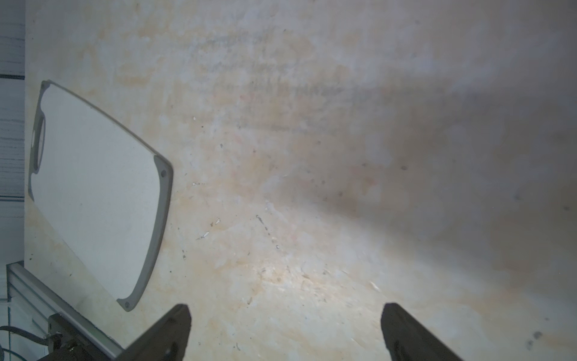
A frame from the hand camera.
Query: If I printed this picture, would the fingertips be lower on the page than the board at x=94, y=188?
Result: yes
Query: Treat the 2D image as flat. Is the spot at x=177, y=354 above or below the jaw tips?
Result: below
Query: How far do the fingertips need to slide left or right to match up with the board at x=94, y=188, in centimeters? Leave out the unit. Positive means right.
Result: -26.8
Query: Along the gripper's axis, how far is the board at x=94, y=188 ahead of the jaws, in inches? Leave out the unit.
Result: 7.3
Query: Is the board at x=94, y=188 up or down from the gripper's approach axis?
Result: down
